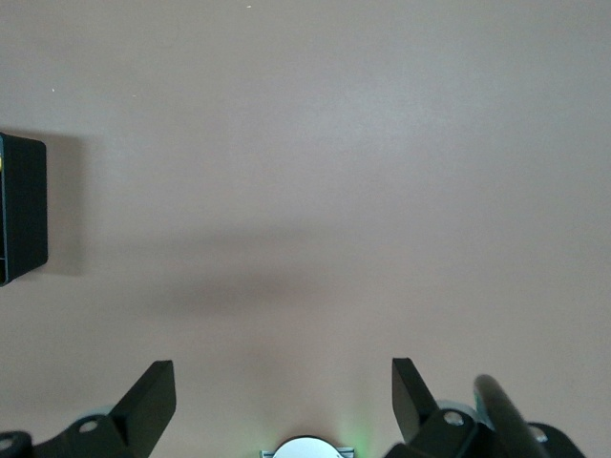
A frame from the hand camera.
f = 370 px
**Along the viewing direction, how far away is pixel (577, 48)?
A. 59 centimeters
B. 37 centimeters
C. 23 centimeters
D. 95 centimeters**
A.

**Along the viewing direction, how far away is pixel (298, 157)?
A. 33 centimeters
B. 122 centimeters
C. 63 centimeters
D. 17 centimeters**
C.

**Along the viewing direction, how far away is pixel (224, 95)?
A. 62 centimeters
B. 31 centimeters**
A.

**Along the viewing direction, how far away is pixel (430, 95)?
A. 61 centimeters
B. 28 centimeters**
A.

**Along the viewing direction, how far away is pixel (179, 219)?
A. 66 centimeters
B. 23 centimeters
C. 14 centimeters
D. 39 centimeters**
A.

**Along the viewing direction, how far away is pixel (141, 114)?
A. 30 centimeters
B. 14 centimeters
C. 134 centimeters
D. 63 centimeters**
D.

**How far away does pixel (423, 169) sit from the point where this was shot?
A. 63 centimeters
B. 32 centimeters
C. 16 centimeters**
A.

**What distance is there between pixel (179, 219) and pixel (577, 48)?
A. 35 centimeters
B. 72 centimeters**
B.

